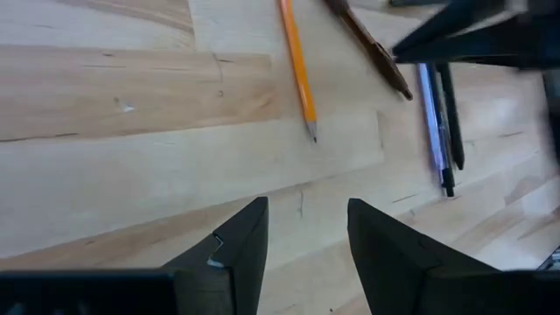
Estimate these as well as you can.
Depth to the pencil seen at (x=298, y=67), please. Answer: 0.199 m
Vertically, in the tool's frame, how far is it from the tool tip's line to the pencil seen at (x=298, y=67)? Answer: 0.049 m up
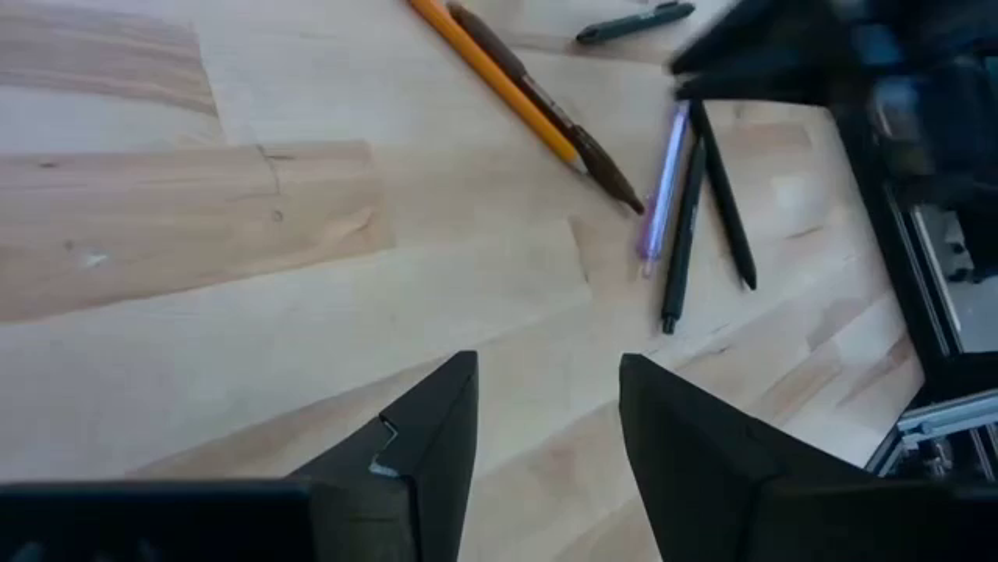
Depth to the loose purple pen seen at (x=665, y=178), please. Answer: 0.303 m
Vertically, in the tool's frame, how far is it from the tool tip's line to the loose purple pen seen at (x=665, y=178)? Answer: 0.012 m up
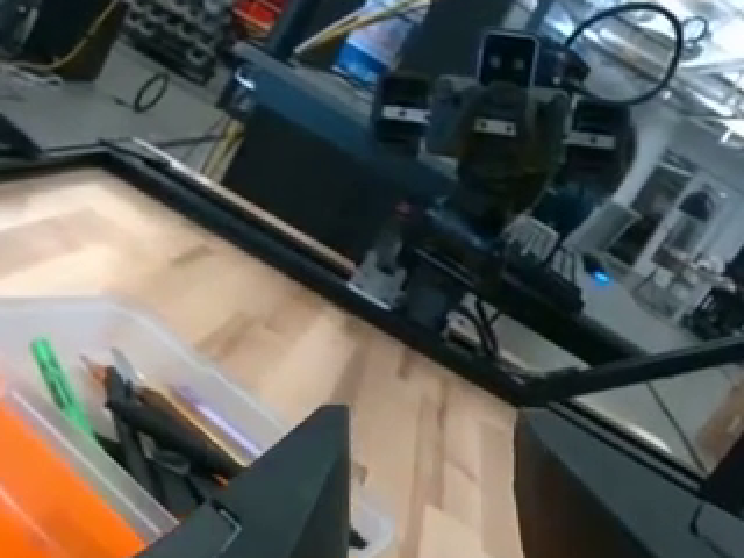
Depth to the tray seen at (x=156, y=431), please. Answer: 0.381 m
